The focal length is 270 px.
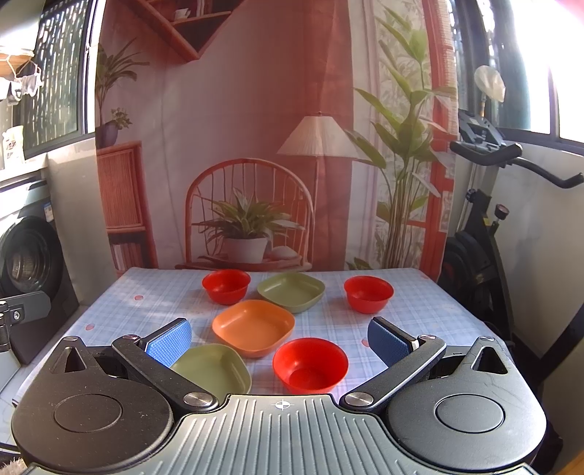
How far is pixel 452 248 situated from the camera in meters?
0.96

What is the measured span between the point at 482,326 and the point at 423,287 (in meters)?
0.21

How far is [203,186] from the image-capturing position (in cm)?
81.0

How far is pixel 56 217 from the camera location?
1208 millimetres

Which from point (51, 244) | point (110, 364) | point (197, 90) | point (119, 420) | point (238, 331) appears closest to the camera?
point (119, 420)

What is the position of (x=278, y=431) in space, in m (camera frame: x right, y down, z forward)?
(-0.001, 0.036, 0.047)

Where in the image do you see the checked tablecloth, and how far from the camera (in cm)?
(153, 303), 63.8 cm

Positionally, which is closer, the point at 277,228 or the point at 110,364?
the point at 110,364

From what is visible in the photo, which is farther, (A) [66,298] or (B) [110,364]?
(A) [66,298]

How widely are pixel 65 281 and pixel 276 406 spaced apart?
5.824ft

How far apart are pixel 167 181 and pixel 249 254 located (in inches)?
14.39

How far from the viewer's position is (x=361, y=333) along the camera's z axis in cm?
53.1

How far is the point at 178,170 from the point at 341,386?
745 millimetres

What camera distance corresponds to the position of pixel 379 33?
1.977 ft

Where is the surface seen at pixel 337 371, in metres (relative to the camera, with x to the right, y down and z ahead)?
(0.092, 0.190, 0.414)

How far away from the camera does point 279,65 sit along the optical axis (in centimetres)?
65.9

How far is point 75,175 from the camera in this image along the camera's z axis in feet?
3.73

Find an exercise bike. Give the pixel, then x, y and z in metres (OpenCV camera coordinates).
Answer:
(481,234), at (0.726, -0.076, 0.799)

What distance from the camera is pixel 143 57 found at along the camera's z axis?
62.6 cm
